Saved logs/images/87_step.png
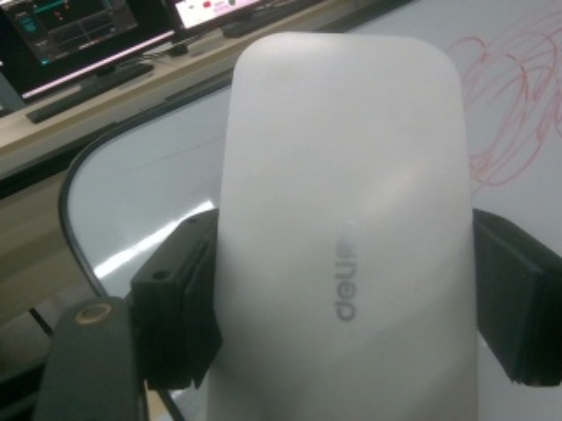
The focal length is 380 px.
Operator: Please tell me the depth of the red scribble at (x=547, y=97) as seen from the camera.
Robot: 19.8 cm
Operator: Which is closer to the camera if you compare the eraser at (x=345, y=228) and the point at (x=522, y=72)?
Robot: the eraser at (x=345, y=228)
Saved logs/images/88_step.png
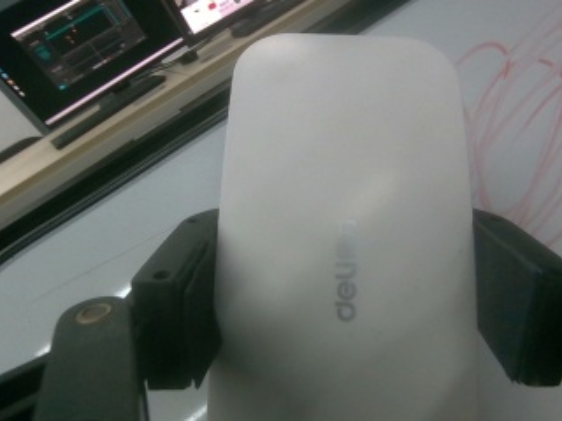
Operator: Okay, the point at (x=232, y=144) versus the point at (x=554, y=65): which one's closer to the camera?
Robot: the point at (x=232, y=144)
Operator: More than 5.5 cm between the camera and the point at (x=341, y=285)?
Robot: yes
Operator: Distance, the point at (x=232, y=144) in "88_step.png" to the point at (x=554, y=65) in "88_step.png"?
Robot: 13.6 cm
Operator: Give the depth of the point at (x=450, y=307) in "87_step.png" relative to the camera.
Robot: 8.5 cm
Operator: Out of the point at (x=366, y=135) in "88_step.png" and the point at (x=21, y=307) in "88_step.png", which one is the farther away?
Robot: the point at (x=21, y=307) in "88_step.png"
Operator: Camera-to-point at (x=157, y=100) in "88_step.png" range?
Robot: 124.4 cm
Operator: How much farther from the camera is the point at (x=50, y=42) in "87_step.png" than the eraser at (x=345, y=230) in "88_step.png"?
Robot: 134.2 cm
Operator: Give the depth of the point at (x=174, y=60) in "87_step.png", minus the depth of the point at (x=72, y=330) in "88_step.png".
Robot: 138.3 cm
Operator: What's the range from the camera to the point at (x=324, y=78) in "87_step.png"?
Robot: 9.8 cm
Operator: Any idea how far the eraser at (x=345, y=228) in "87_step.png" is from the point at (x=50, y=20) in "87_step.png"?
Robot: 170.7 cm
